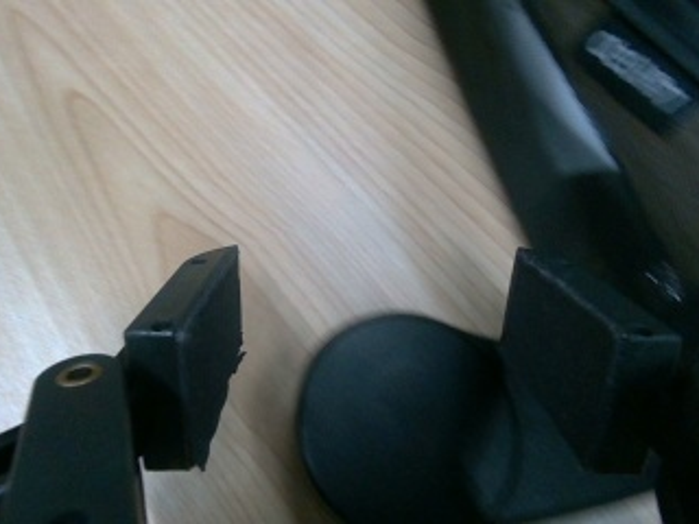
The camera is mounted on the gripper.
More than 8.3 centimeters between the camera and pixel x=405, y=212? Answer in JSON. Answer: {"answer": true}
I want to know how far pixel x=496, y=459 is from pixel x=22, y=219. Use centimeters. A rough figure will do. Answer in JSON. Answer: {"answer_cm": 14}
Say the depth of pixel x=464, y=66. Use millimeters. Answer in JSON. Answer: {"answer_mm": 171}
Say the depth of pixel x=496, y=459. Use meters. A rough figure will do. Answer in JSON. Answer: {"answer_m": 0.09}
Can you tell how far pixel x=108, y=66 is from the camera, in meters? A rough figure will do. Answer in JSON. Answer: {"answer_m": 0.16}
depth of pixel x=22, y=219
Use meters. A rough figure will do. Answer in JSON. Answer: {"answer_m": 0.13}
